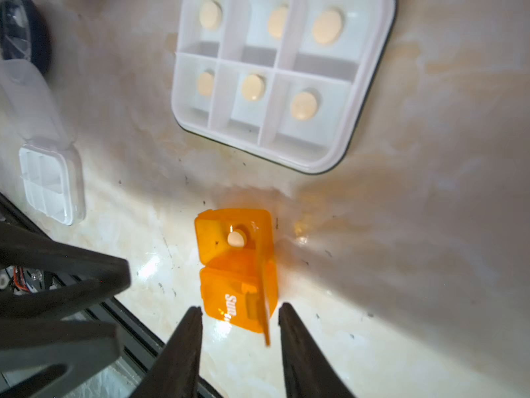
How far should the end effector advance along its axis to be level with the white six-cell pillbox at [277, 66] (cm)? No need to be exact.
4 centimetres
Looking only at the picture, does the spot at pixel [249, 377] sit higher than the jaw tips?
nope
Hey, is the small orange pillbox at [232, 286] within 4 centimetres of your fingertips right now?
yep
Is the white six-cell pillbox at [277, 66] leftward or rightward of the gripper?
right
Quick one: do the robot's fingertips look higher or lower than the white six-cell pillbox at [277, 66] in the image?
lower
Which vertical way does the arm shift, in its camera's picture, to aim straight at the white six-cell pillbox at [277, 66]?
up
